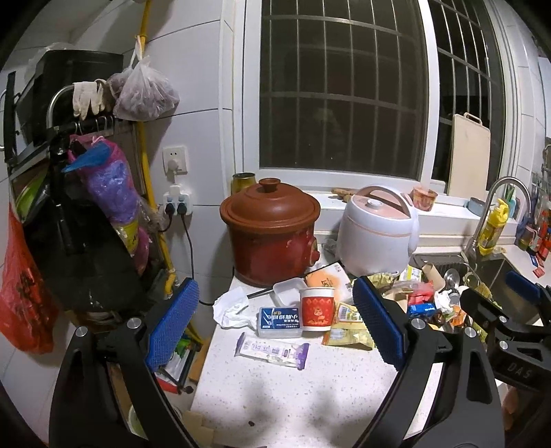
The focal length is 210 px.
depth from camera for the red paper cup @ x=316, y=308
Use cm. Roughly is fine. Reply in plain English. The red paper cup @ x=316, y=308 is at a depth of 36 cm.
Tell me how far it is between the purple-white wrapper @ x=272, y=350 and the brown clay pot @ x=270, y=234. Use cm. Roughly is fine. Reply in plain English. Measured in 3D, the distance from the purple-white wrapper @ x=272, y=350 to the brown clay pot @ x=270, y=234 is 22 cm.
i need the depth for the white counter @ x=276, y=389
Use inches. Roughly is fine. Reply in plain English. The white counter @ x=276, y=389 appears at a camera distance of 11 in.
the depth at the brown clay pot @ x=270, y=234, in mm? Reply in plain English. From the viewpoint of this photo, the brown clay pot @ x=270, y=234 is 419 mm away.
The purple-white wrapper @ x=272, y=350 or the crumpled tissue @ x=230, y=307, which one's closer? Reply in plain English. Of the purple-white wrapper @ x=272, y=350 and the crumpled tissue @ x=230, y=307, the one nearer the lens is the purple-white wrapper.
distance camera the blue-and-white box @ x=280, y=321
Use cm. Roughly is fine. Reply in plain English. The blue-and-white box @ x=280, y=321 is at a depth of 38 cm.
